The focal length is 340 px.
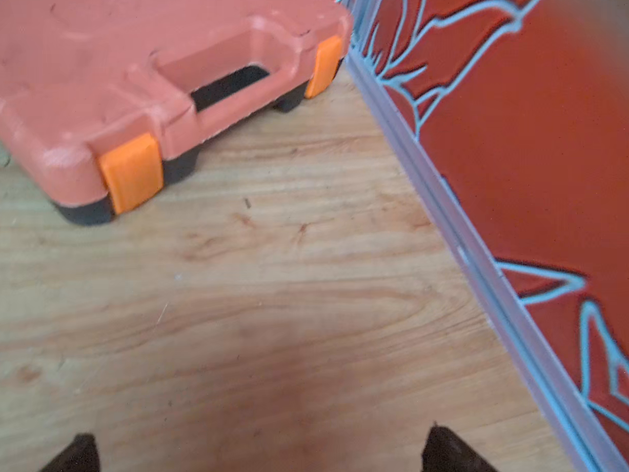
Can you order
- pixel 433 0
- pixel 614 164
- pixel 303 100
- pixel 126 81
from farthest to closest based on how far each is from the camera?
pixel 433 0
pixel 303 100
pixel 614 164
pixel 126 81

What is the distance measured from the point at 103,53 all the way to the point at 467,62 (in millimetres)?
308

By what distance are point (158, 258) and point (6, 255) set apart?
83mm

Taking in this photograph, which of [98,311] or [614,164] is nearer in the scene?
[98,311]

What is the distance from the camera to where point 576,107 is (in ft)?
0.892

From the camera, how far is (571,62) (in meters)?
0.274

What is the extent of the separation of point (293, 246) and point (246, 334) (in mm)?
66

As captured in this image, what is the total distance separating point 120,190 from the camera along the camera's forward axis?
0.604 ft

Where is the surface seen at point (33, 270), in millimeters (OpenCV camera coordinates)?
(-158, 18, 171)

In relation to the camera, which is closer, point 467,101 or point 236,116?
point 236,116

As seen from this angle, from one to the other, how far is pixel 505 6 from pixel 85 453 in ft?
1.262

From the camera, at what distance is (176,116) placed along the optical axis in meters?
0.191

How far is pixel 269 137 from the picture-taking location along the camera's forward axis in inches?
11.13

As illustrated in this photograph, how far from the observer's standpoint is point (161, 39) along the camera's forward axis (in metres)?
0.219

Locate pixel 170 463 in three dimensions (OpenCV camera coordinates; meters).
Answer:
(-0.065, 0.096, 0.143)

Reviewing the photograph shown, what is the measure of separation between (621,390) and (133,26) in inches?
15.62

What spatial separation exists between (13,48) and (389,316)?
10.54 inches

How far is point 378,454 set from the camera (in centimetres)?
17.3

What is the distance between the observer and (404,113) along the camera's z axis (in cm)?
43.0

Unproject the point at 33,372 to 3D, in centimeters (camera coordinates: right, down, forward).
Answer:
(-13.5, 6.1, 14.5)

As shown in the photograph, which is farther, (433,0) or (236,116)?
(433,0)

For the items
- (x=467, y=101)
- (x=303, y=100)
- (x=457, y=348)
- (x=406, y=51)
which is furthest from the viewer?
(x=406, y=51)

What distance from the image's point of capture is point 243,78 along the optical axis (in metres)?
0.281
